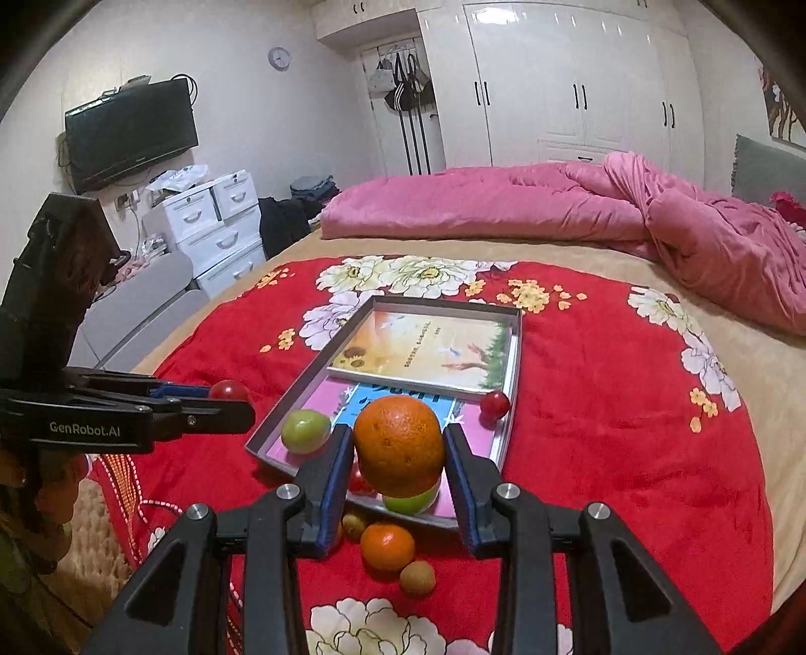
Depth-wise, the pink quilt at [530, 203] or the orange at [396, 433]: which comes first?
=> the orange
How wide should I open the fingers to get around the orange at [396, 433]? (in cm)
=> 3.2 cm
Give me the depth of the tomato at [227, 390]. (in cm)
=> 15.9 cm
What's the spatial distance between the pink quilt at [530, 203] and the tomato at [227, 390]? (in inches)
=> 30.2 in
